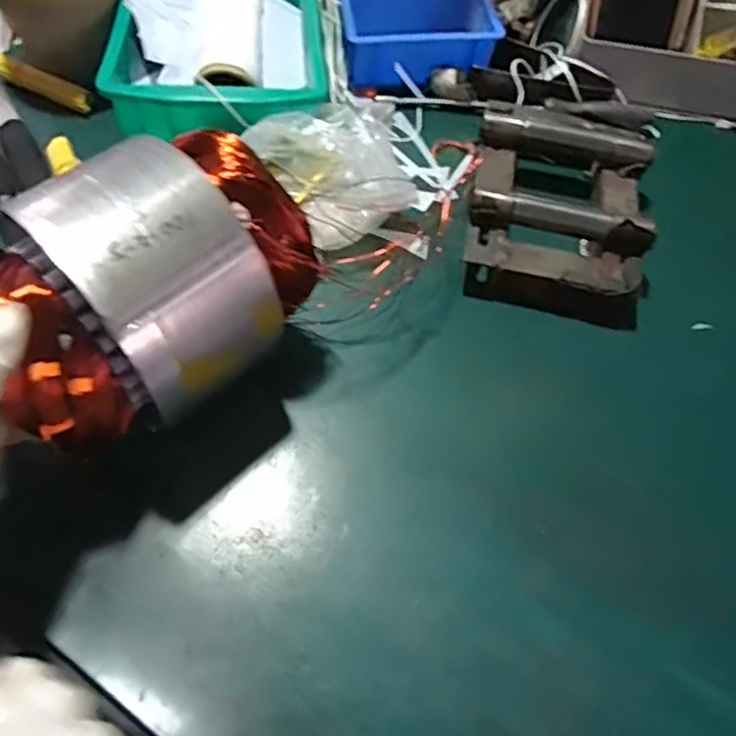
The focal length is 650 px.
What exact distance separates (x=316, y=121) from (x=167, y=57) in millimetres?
157

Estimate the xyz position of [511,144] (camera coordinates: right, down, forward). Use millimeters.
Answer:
(121, -188, 554)

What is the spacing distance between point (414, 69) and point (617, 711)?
1.775ft

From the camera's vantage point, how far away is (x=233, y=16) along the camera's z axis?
564 millimetres

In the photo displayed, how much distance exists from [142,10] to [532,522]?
1.691 feet

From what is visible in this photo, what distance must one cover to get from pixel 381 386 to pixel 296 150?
18.5cm

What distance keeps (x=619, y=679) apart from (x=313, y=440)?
0.747 ft

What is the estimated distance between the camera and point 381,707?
1.155ft

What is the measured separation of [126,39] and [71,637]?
0.458 meters

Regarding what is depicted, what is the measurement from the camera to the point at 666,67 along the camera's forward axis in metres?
0.627

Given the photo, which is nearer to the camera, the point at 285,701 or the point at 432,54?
the point at 285,701

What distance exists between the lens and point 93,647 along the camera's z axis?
34.7 cm

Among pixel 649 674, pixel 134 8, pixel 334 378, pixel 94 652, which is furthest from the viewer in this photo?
pixel 134 8

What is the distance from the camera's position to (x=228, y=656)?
361 millimetres

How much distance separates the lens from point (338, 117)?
20.47 inches

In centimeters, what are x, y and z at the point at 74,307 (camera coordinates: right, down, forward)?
(-14.8, -3.1, 32.0)

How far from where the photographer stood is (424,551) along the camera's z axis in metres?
0.405

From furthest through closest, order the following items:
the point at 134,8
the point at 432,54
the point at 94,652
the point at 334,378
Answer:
the point at 432,54
the point at 134,8
the point at 334,378
the point at 94,652

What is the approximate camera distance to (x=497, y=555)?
1.349 ft

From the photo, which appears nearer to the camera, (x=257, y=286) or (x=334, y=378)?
(x=257, y=286)

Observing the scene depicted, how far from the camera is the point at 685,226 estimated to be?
595 millimetres

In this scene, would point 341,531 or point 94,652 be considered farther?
point 341,531

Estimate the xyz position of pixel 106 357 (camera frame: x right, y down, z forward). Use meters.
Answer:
(-0.135, -0.005, 0.328)
